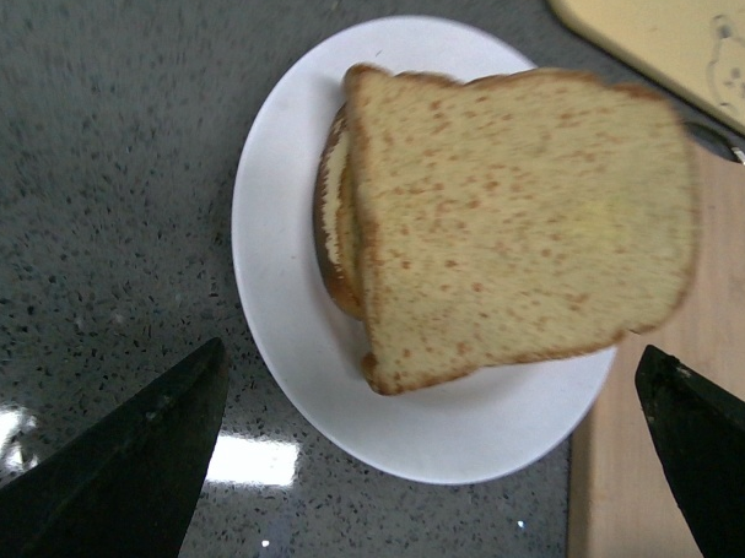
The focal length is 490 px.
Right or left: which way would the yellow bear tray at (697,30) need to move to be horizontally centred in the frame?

left

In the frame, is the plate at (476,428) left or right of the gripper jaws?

right

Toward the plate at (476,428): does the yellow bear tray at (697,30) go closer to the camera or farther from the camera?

closer

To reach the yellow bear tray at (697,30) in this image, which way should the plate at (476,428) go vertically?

up

